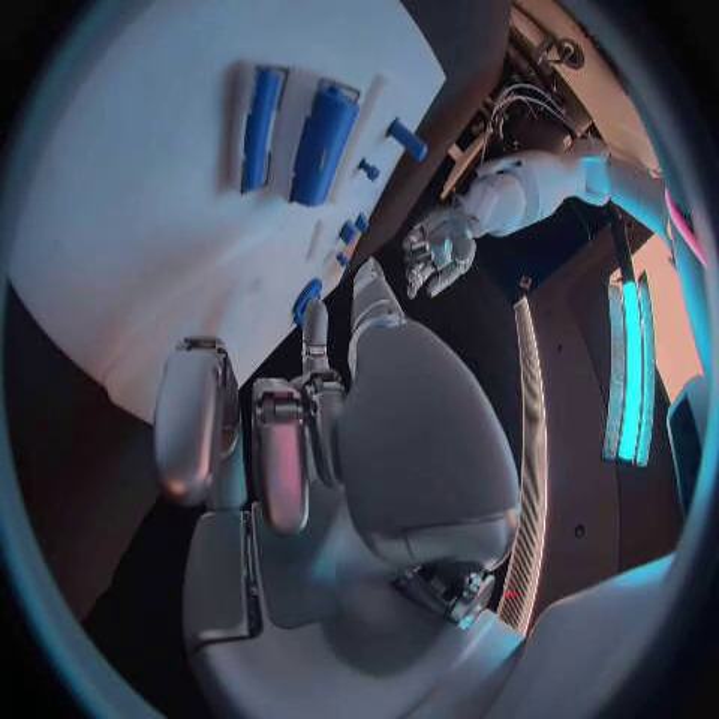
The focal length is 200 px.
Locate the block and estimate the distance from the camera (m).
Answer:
(322,143), 0.086 m

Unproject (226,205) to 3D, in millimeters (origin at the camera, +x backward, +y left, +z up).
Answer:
(-93, 77, 73)

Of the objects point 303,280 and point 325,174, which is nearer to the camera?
point 325,174

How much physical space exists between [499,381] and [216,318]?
191.6 centimetres

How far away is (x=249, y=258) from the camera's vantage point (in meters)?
0.151

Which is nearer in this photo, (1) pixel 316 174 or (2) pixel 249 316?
(1) pixel 316 174

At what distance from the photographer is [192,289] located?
0.111 metres

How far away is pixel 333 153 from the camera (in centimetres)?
9.3

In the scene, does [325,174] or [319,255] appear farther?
[319,255]

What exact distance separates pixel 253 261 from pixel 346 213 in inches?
6.08

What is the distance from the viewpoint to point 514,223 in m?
0.257

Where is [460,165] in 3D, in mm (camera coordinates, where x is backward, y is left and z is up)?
(-1067, -746, 1092)

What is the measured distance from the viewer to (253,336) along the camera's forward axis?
25.2 cm

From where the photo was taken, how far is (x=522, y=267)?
2.007 meters

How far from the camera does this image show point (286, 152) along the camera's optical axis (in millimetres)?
86

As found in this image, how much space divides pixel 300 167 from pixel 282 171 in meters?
0.011

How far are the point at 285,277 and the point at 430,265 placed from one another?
242 mm

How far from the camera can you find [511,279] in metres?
2.166
